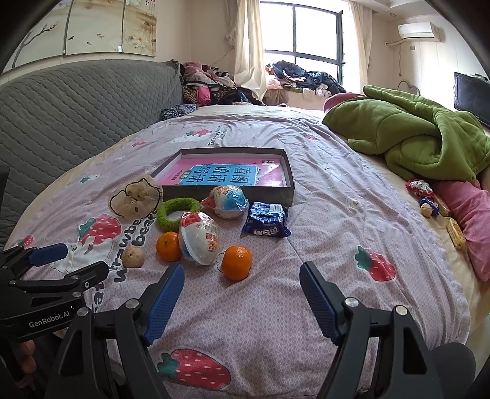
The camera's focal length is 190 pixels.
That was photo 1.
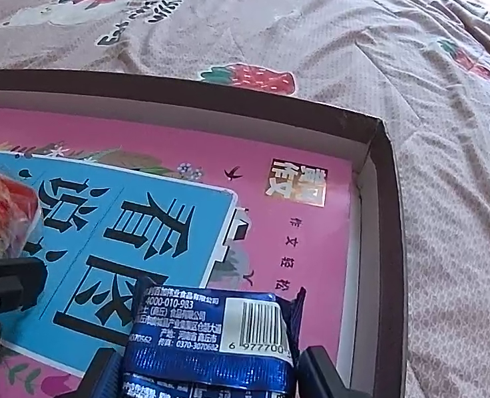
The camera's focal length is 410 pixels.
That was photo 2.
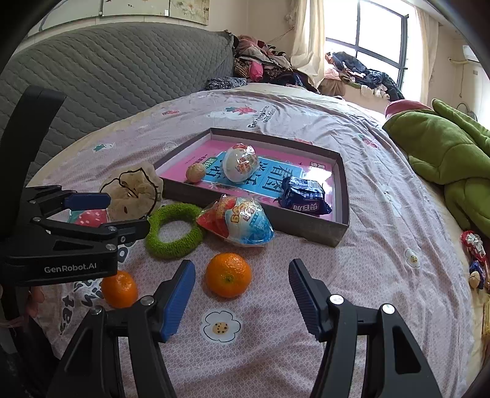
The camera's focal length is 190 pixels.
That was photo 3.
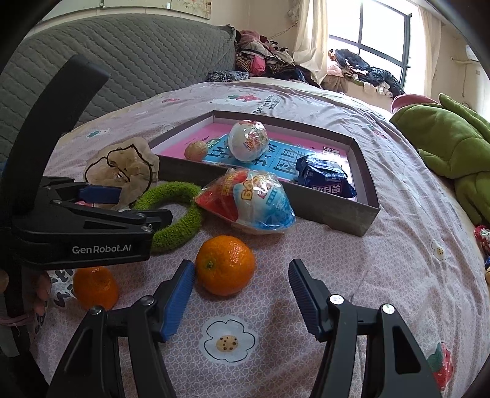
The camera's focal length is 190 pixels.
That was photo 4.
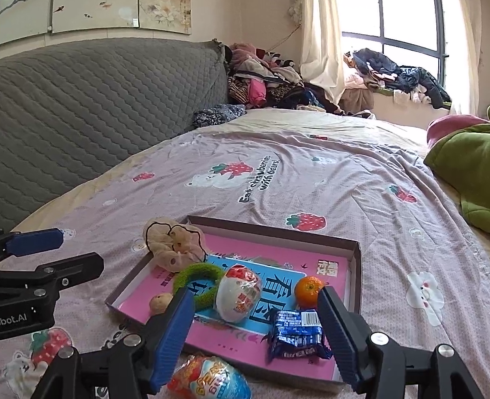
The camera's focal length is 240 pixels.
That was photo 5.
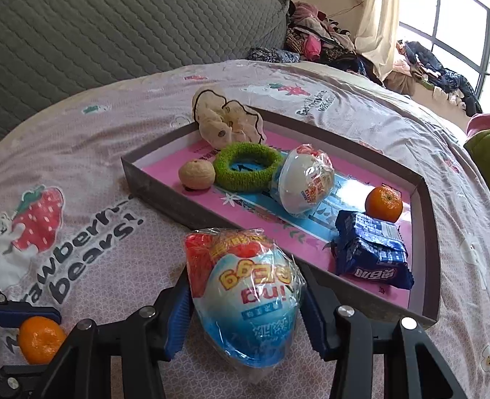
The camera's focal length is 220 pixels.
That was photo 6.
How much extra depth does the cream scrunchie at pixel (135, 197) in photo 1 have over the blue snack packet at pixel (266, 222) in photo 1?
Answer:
Approx. 2.2 inches.
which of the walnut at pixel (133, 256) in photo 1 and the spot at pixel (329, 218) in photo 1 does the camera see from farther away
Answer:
The spot at pixel (329, 218) in photo 1.
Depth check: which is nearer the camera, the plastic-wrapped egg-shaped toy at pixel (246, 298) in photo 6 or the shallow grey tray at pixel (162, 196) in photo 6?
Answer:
The plastic-wrapped egg-shaped toy.
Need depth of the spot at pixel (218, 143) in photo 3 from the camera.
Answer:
Approx. 16.1 inches.
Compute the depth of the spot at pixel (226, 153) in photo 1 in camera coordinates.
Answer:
Approx. 20.0 inches.
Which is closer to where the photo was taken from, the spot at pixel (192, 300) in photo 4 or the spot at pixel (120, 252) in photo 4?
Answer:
The spot at pixel (120, 252) in photo 4.
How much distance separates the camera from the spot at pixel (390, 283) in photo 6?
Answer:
Approx. 5.4 inches.
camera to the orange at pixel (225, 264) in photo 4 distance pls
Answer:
Approx. 4.3 inches.
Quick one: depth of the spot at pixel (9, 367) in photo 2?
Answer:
Approx. 4.9 inches.
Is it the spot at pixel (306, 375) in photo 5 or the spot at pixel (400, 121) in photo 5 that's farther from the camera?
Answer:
The spot at pixel (400, 121) in photo 5.
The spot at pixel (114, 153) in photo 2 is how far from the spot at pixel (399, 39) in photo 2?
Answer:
Approx. 13.5 inches.
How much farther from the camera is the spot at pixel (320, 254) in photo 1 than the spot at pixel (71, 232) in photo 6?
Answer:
3.1 inches.
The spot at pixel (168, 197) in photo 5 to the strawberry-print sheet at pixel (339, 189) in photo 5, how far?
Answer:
Approx. 15.8 inches.
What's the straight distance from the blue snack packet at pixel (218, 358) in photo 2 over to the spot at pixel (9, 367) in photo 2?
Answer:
Approx. 3.3 inches.
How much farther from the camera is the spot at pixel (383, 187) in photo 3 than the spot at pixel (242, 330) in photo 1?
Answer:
5.8 inches.
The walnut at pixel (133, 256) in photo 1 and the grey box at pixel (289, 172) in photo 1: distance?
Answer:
Approx. 12.8 inches.
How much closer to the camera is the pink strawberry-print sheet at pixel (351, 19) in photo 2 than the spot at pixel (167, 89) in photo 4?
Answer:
15.1 inches.
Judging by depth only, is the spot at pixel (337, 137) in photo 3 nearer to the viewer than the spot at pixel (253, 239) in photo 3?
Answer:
No.
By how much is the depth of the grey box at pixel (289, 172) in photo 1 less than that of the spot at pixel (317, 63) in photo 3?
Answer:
50.7 inches.
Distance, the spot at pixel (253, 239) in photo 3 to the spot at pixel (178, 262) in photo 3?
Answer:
Approx. 3.2 inches.
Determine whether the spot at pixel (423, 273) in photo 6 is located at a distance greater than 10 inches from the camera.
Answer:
No.
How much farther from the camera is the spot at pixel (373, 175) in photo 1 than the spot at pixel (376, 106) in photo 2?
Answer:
4.9 inches.
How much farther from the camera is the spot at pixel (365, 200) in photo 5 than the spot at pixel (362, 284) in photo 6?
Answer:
13.6 inches.
